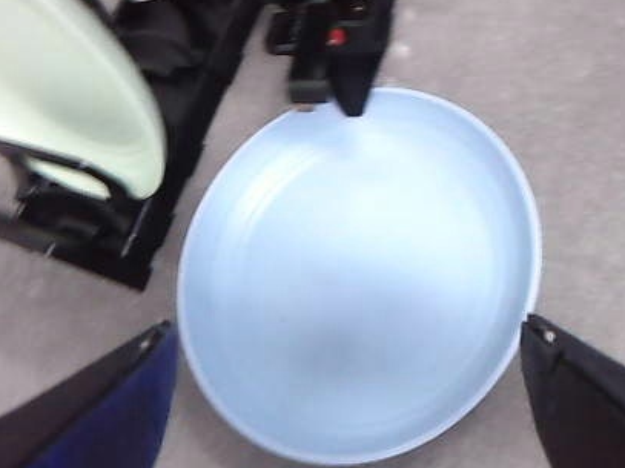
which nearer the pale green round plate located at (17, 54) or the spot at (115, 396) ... the spot at (115, 396)
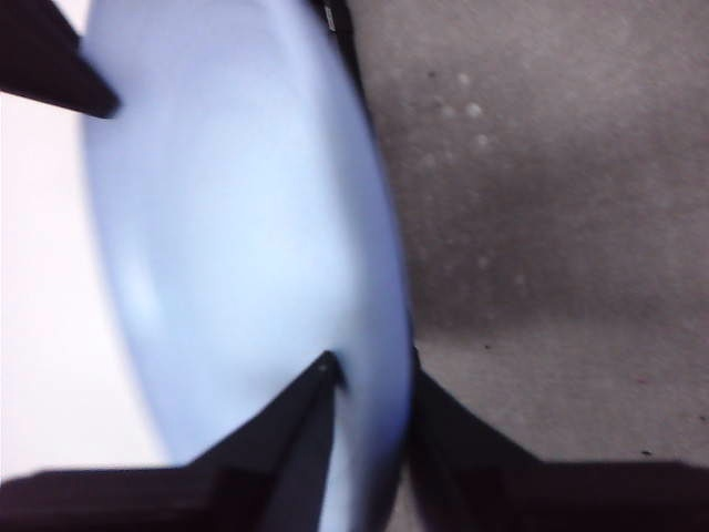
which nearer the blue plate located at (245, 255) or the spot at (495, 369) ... the blue plate located at (245, 255)
